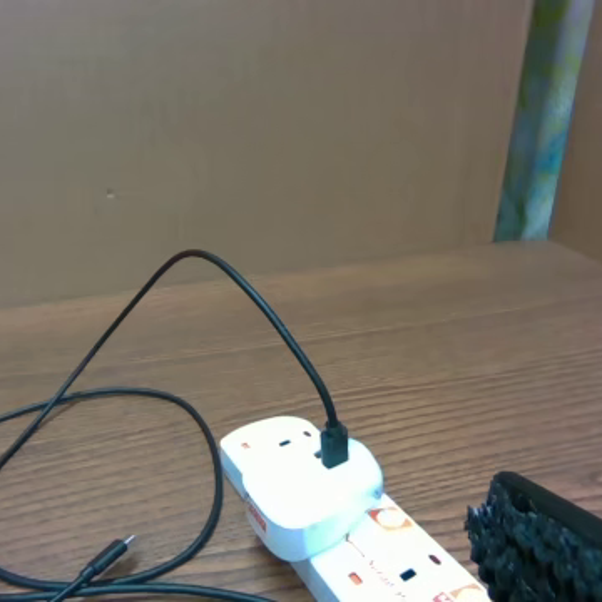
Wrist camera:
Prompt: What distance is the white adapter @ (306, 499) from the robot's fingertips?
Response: Around 0.187 m, I'd say.

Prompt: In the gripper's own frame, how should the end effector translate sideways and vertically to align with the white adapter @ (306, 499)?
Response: Go 0.040 m to the right and 0.128 m down.

